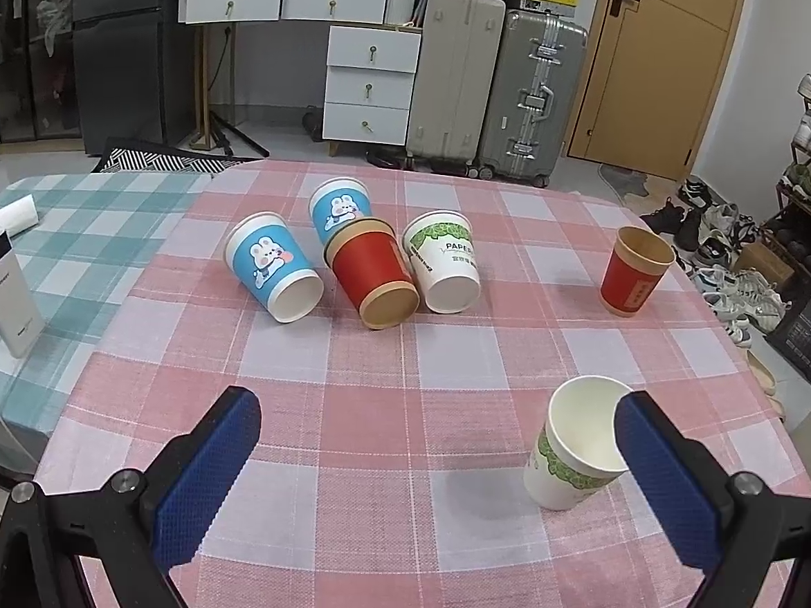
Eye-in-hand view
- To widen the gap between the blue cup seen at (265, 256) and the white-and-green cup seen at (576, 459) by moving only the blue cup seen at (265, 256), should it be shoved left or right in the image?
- left
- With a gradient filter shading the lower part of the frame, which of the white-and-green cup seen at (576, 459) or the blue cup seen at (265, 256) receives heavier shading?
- the white-and-green cup
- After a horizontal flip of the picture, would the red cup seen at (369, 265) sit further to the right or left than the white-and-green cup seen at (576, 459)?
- right
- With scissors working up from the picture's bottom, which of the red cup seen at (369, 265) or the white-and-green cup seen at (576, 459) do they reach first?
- the white-and-green cup
